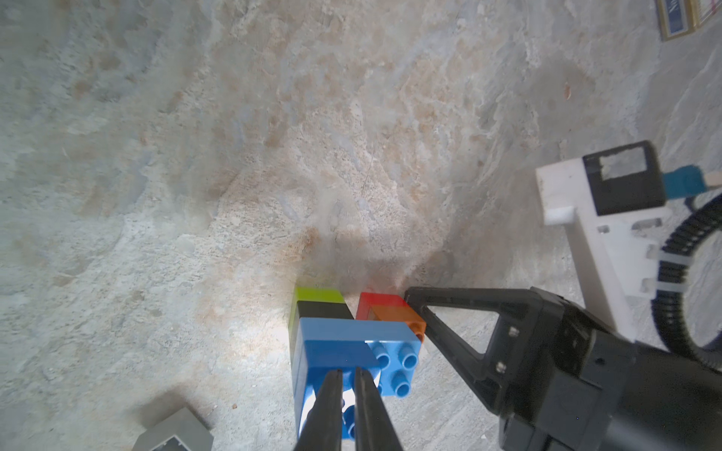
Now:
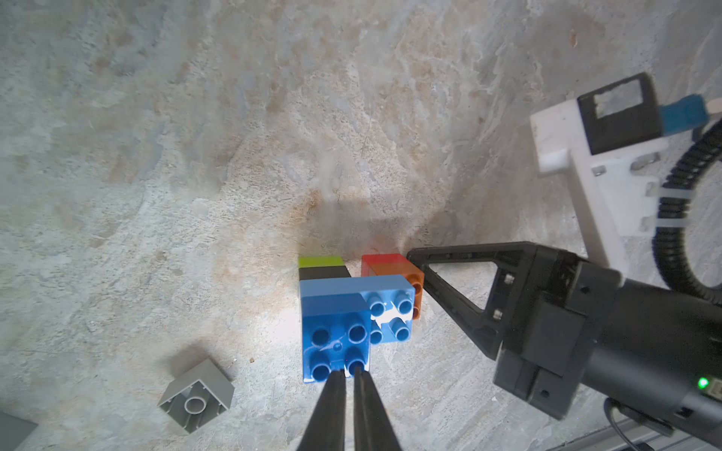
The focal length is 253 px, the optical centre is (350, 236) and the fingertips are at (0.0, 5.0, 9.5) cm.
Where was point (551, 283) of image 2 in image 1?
[557, 340]
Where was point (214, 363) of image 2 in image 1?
[192, 411]
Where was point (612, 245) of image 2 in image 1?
[619, 308]
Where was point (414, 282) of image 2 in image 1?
[417, 332]
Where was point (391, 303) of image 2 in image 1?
[396, 356]
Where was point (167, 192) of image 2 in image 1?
[149, 227]
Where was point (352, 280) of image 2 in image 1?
[354, 324]
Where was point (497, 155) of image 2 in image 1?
[494, 197]
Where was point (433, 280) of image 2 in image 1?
[432, 322]
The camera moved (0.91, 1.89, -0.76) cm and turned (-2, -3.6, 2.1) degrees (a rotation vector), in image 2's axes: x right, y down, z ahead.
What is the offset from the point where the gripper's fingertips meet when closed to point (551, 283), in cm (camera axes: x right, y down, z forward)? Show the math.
Same point in image 1: (557, 340)
Lens distortion: small
Without the rotation = (557, 340) rotated by (2, 3.6, -2.1) degrees = (586, 327)
Disparity in y = 327 - 283 = 44 px
Pixels from centre = 327 - 236 = 91 px
Depth = (focal length * move down - pixels from centre * move ahead) / disparity = (253 * 1.89 - 91 * (-0.76)) / 44 = (478.17 - (-69.16)) / 44 = 547.33 / 44 = 12.4 cm
Right of the camera ~ 9.9 cm
Down from the camera ~ 2.1 cm
From the fingertips = (right, down, depth) - fingertips = (9.9, 2.1, 12.4) - (0.0, 5.0, 9.5) = (9.9, -2.9, 2.9) cm
Is that point where the fingertips would close? no
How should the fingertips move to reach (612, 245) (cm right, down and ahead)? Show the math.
Same point in image 1: (619, 308)
Lens distortion: small, but non-square pixels can throw off triangulation
Depth by eye ~ 11.5 cm
Right of the camera = (x - centre x) * depth / focal length = (612 - 350) * 11.5 / 253 = 11.9 cm
Down from the camera = (y - centre y) * depth / focal length = (245 - 236) * 11.5 / 253 = 0.4 cm
From the fingertips = (right, down, depth) - fingertips = (11.9, 0.4, 11.5) - (0.0, 5.0, 9.5) = (11.9, -4.6, 2.0) cm
Is that point where the fingertips would close? no
